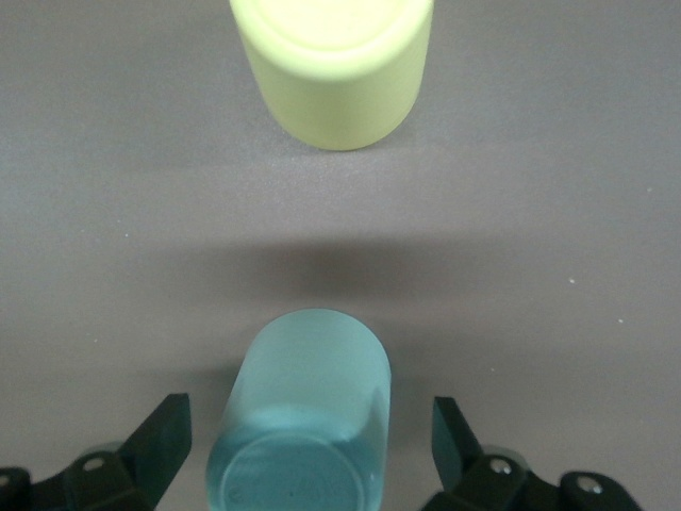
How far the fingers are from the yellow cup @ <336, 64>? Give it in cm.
~12.4 centimeters.
